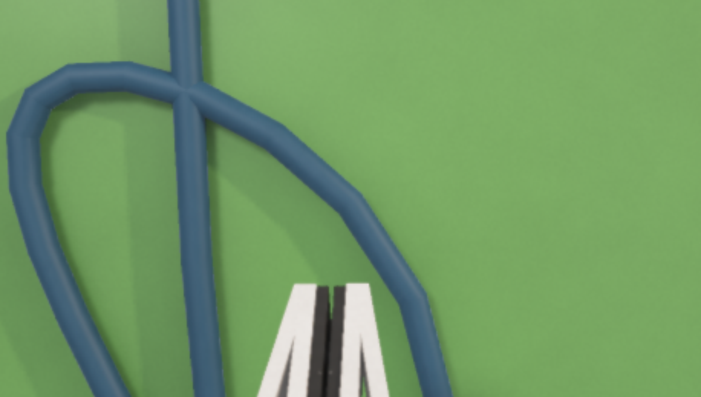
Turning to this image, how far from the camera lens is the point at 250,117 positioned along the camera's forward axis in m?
0.181

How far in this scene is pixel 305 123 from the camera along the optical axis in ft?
0.613

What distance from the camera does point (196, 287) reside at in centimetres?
18.4

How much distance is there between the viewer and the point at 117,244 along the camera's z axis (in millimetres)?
190

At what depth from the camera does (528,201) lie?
18.6cm

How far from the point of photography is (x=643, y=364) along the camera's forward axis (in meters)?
0.187

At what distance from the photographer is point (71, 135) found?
18.9cm

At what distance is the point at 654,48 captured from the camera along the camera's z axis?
0.183m

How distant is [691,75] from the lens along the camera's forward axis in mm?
183
